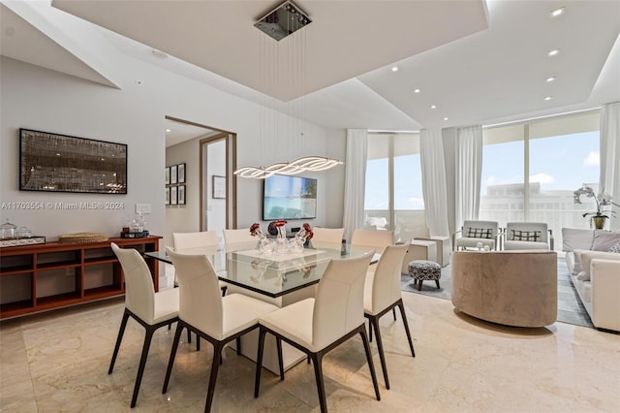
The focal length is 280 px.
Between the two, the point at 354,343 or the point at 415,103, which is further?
the point at 415,103

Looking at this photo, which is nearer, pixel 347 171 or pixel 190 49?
pixel 190 49

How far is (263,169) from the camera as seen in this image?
3.52 meters

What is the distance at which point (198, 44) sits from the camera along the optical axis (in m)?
2.54

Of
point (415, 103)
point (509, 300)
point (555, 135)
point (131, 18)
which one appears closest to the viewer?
point (131, 18)

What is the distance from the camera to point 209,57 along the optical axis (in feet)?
9.10

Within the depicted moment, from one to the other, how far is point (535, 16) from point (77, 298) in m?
5.29

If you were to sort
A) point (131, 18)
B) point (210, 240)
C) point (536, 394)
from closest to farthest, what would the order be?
point (536, 394), point (131, 18), point (210, 240)

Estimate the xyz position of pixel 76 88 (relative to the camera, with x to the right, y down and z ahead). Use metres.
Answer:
(-2.64, -1.33, 3.14)

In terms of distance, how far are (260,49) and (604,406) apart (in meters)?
3.61

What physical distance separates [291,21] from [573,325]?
12.5 ft

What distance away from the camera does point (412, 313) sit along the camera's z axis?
3.04 metres

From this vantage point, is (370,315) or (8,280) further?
(8,280)

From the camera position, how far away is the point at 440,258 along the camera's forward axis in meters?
4.95

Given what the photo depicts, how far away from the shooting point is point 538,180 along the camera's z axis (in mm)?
5816

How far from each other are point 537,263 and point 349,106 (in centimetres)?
383

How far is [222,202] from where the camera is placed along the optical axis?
19.8 ft

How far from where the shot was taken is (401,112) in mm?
5496

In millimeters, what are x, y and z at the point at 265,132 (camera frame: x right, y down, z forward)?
(-837, -1407, 5297)

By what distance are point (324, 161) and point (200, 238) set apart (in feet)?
5.39

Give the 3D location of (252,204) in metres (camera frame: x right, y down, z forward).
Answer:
(-1.05, -0.04, 5.09)

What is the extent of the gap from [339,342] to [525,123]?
6642 millimetres

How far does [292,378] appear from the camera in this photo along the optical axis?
73.9 inches
